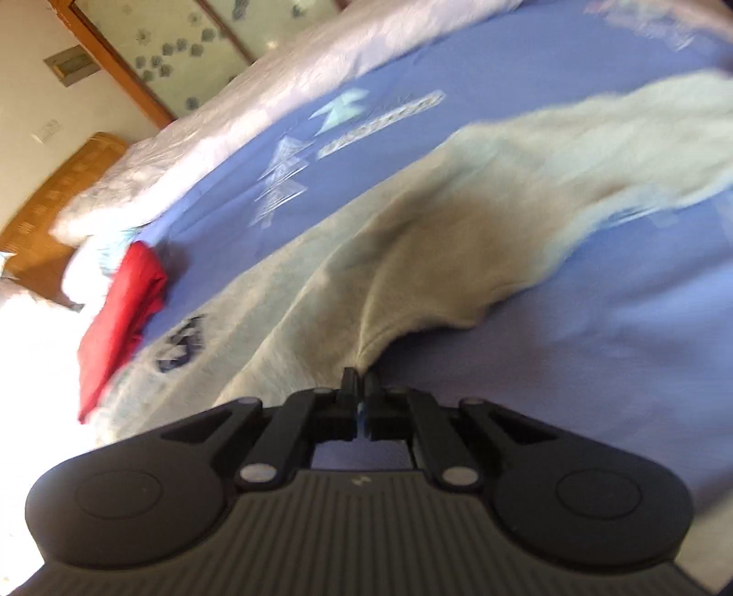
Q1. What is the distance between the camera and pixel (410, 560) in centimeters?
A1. 3.7 centimetres

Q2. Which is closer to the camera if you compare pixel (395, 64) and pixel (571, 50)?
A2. Pixel (571, 50)

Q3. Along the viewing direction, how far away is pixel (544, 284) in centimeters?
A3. 18.0 centimetres

